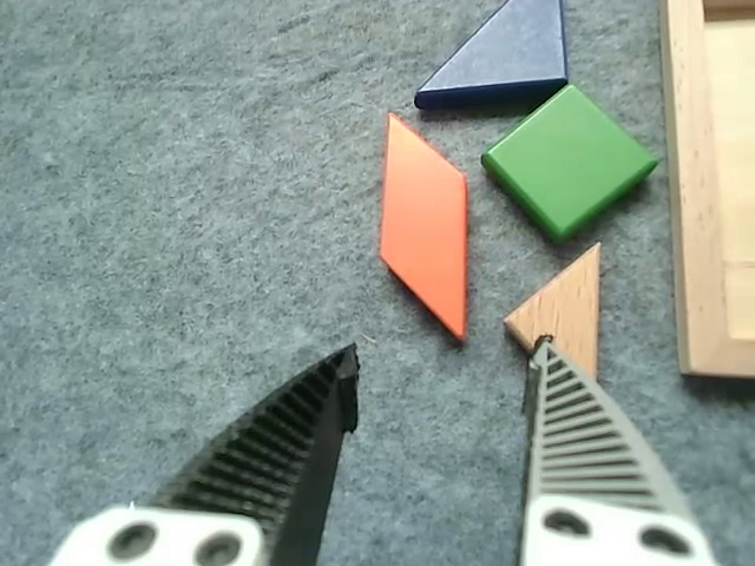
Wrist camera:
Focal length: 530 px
Q1. How wide does the hand have to open to take the green square at pixel (569,159)?
A1. ~35mm

Q2. Could you estimate how far the dark blue triangle at pixel (507,53) is from the camera?
A2. ~166mm

Q3. Where along the depth axis is the wooden triangle at pixel (566,311), counting from the camera?
A3. ~146mm

